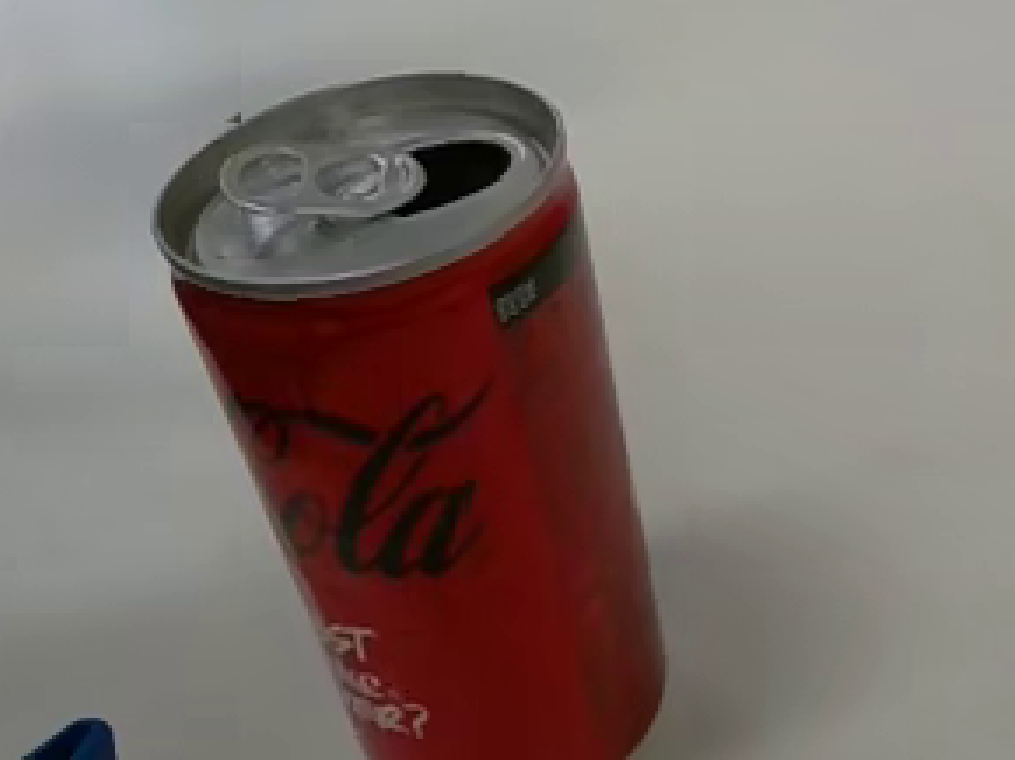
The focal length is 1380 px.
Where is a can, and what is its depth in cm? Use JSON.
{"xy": [407, 334], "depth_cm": 15.6}
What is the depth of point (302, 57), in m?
0.47
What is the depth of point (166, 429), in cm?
30.9
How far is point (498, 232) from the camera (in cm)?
15.6
